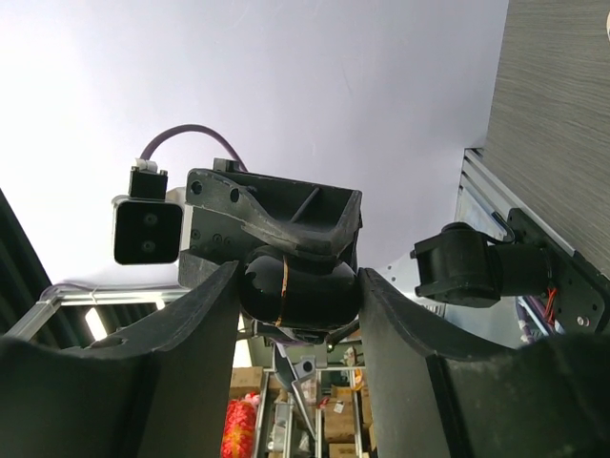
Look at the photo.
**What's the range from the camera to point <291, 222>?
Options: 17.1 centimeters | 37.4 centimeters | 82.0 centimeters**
17.1 centimeters

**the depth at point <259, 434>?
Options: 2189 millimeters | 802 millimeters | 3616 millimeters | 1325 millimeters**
3616 millimeters

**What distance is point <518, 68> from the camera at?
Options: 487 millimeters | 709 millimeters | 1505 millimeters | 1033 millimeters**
487 millimeters

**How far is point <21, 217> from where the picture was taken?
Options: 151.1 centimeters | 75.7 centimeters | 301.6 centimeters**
75.7 centimeters

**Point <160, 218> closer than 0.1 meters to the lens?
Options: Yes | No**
No

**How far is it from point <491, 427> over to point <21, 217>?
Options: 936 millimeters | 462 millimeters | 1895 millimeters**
936 millimeters

